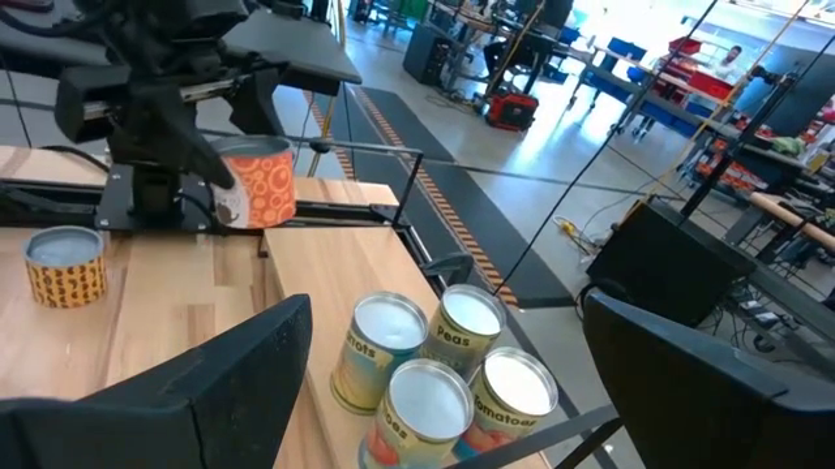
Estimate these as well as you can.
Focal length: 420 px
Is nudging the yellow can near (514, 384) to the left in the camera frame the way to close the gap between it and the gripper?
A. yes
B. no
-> A
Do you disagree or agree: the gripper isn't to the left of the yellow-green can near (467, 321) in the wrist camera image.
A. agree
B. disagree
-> B
